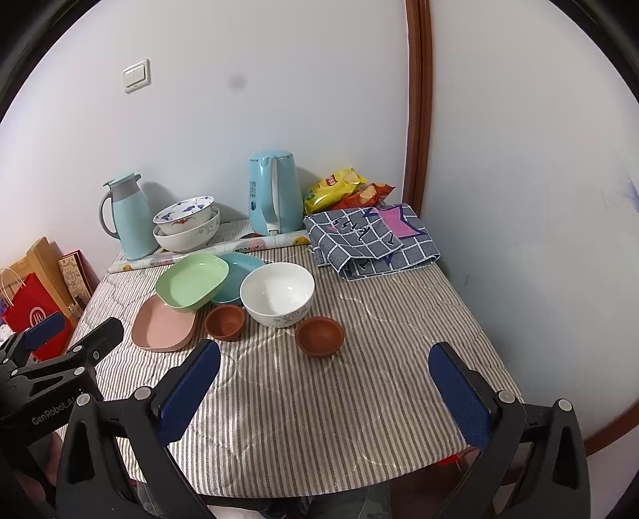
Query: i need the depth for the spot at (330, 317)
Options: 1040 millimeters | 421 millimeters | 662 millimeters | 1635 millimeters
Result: 421 millimeters
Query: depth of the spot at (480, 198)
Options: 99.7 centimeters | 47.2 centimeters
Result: 47.2 centimeters
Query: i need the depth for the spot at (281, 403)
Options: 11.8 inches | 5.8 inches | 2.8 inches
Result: 11.8 inches
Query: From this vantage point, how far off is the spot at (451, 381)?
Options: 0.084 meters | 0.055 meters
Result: 0.084 meters
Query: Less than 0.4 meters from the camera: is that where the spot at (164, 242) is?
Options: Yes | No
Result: No
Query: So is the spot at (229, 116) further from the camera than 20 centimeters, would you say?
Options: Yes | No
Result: Yes
